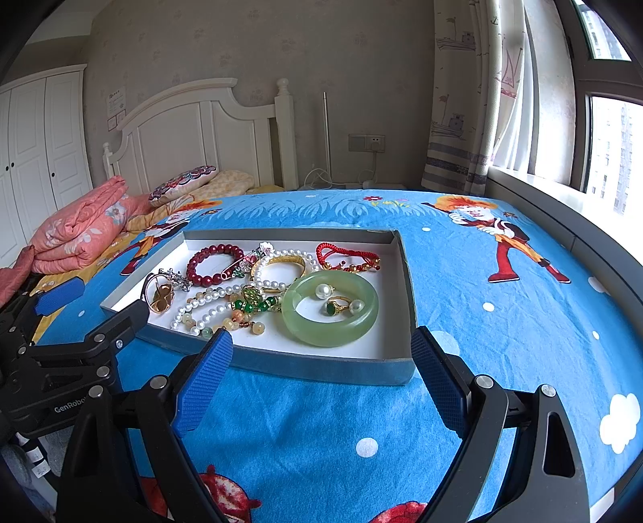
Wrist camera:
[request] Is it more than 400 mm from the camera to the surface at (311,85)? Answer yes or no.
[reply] yes
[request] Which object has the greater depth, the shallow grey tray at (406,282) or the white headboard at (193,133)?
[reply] the white headboard
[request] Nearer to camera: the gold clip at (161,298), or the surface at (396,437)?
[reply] the surface at (396,437)
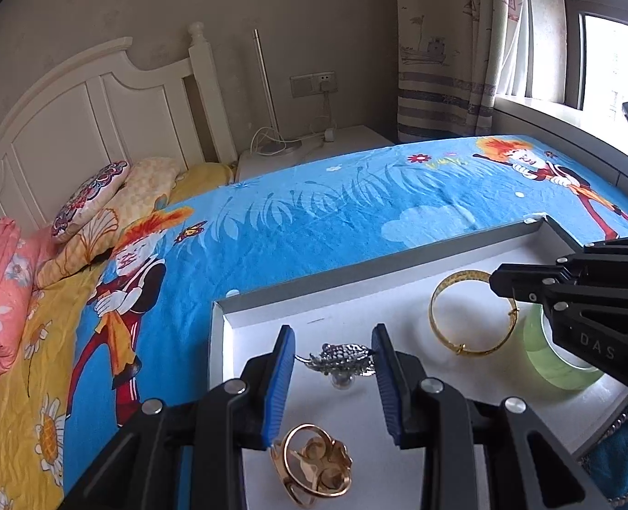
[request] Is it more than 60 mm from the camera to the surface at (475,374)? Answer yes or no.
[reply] yes
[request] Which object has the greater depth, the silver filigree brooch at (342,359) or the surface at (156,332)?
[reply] the surface at (156,332)
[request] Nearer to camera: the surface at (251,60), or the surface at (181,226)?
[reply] the surface at (181,226)
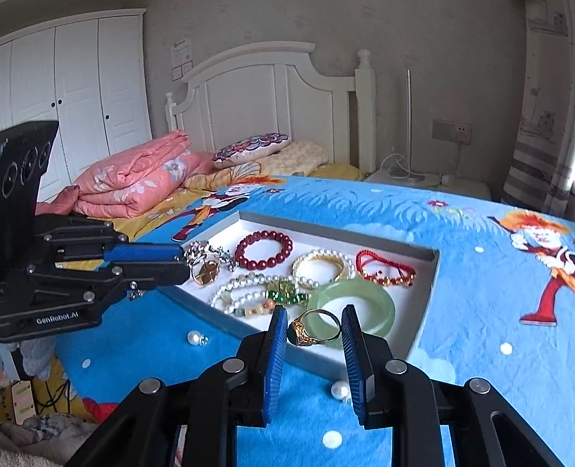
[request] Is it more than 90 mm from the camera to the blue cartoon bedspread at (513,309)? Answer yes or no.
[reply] yes
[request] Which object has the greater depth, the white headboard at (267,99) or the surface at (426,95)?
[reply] the white headboard at (267,99)
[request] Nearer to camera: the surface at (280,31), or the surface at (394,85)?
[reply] the surface at (394,85)
